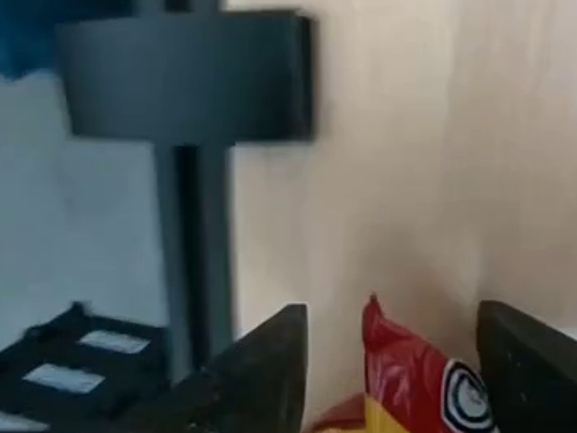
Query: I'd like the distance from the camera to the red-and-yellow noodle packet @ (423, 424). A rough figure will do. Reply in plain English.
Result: Around 9 cm.
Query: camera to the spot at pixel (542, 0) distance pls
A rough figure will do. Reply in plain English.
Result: I'd estimate 9 cm.
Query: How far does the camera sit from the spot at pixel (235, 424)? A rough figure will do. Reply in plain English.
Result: Roughly 6 cm.
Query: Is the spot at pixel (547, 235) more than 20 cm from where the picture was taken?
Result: No
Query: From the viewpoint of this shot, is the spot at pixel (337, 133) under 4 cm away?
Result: No
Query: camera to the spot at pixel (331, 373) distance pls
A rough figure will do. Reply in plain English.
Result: 12 cm.
